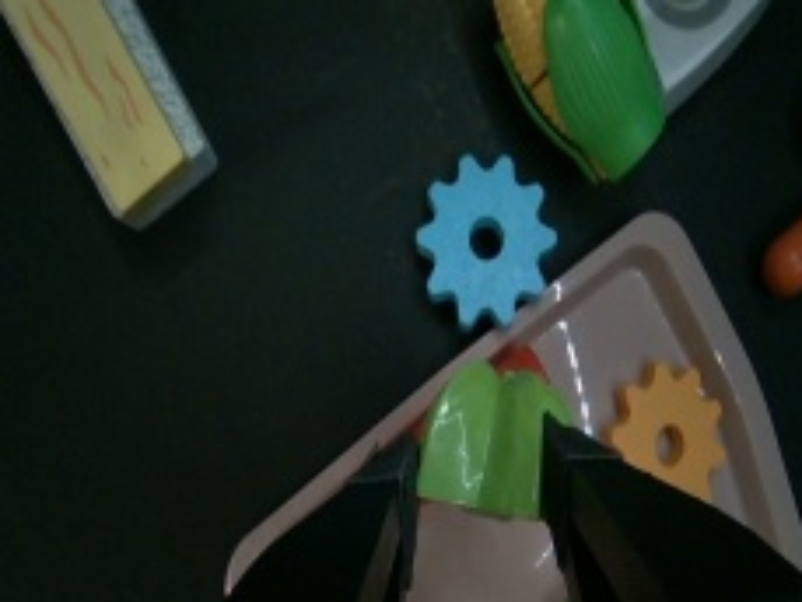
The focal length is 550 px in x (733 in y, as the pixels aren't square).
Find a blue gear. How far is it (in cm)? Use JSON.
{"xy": [488, 239], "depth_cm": 20.4}
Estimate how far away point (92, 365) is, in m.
0.19
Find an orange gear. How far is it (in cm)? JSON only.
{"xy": [667, 421], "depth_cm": 20.6}
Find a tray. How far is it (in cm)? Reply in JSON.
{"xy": [485, 600], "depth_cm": 20.9}
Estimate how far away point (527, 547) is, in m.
0.21
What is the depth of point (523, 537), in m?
0.21
